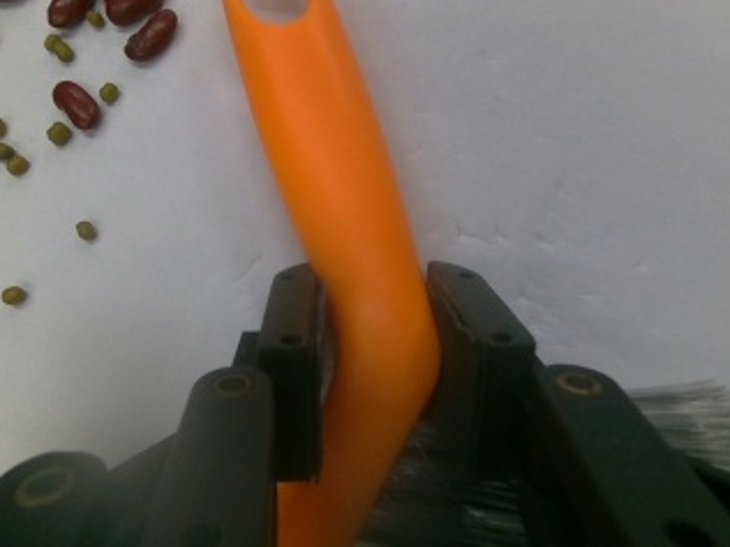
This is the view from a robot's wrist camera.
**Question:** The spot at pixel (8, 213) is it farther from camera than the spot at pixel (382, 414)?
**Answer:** yes

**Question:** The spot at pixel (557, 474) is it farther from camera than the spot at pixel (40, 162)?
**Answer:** no

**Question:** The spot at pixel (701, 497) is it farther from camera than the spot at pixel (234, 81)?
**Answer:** no

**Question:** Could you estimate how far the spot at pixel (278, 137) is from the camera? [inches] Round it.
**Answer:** about 3 inches

